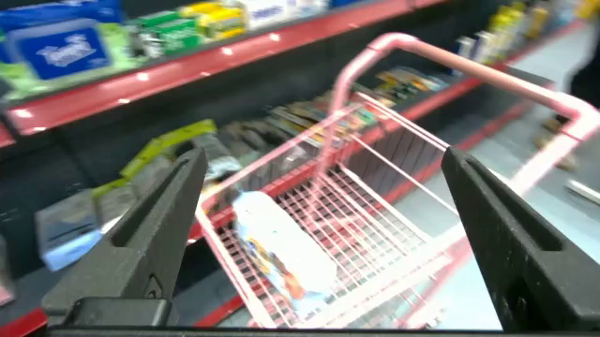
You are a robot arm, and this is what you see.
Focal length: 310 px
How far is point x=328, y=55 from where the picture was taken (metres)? Approx. 1.084 m
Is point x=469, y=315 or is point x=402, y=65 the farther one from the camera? Point x=402, y=65
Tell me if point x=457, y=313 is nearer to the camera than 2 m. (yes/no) Yes
